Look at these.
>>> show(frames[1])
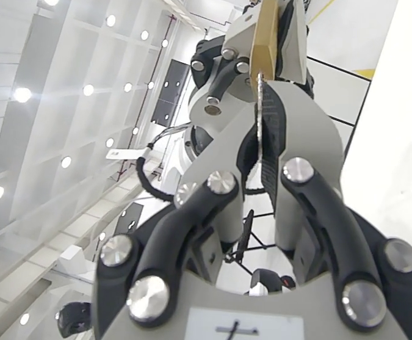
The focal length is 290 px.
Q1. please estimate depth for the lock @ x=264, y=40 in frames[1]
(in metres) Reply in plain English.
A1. Estimated at 0.13m.

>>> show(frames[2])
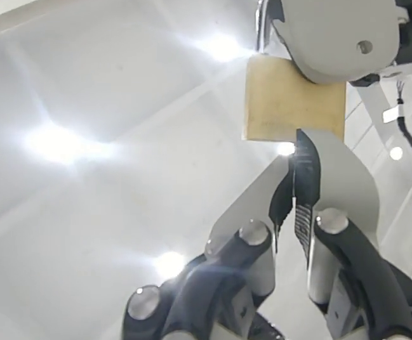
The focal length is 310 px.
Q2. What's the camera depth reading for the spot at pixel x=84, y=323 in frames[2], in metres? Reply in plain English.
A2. Looks like 4.09m.

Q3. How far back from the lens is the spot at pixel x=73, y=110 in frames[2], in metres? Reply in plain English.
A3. It's about 4.08m away.

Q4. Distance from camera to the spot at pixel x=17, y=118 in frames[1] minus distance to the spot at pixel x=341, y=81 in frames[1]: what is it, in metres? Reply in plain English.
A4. About 2.58m further away.

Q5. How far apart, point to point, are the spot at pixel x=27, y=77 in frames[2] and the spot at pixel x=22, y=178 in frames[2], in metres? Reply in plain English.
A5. roughly 1.17m

